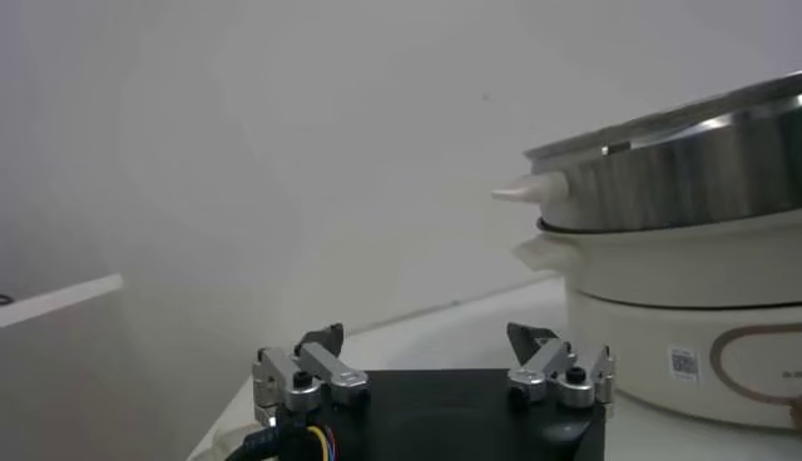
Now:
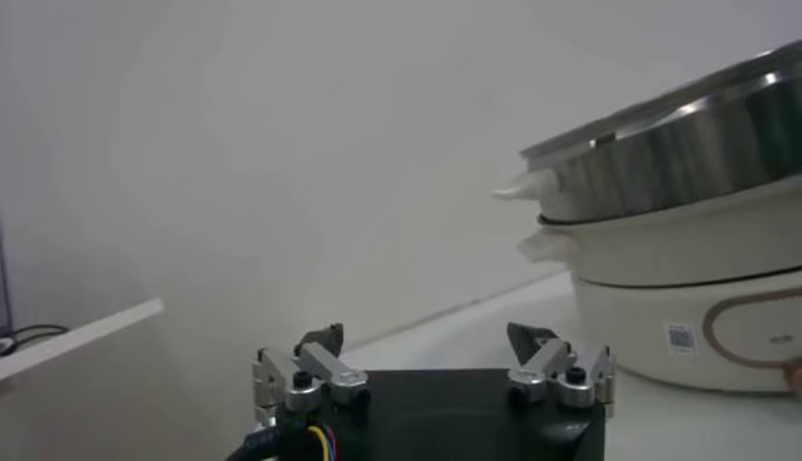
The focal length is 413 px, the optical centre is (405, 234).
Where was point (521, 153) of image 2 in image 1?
[526, 154]
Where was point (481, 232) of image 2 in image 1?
[470, 234]
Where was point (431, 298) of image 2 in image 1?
[414, 299]
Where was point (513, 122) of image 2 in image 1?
[510, 122]
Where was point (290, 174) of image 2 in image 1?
[274, 160]
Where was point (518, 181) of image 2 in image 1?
[523, 182]
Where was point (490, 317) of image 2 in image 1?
[474, 322]
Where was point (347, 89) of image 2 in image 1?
[341, 75]
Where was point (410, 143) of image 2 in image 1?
[403, 136]
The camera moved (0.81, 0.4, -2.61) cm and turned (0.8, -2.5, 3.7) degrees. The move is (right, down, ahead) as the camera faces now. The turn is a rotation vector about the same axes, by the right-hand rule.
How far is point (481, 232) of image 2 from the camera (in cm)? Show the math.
Match in image 1: (470, 234)
Lens distortion: small
Corrected for the turn = (470, 234) rotated by (-0.8, 2.5, -3.7) degrees = (489, 235)
Shift in x = 489 - 481 = 8 px, too small to triangulate
Estimated depth ≈ 71.5 cm
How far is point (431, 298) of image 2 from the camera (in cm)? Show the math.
Match in image 1: (414, 299)
Lens distortion: small
Corrected for the turn = (414, 299) rotated by (-0.8, 2.5, -3.7) degrees = (436, 304)
Shift in y = 304 - 298 = 6 px, too small to triangulate
Estimated depth ≈ 72.8 cm
